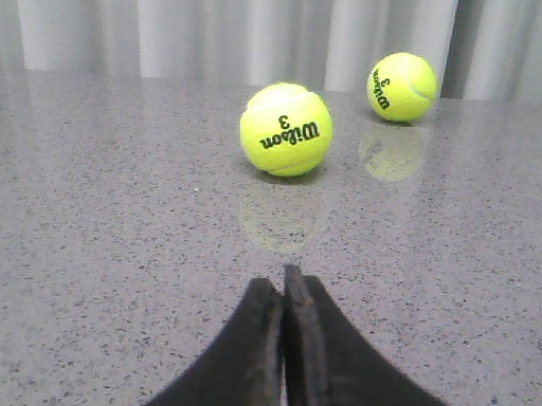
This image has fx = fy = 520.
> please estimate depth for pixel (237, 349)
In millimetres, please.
87 mm.
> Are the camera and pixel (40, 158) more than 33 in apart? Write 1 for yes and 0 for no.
0
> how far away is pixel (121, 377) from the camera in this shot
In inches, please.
8.1 in.
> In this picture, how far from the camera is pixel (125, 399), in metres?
0.196 m.
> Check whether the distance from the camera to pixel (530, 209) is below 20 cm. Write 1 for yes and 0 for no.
0
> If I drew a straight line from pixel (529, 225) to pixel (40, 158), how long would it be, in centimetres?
35.6 cm.
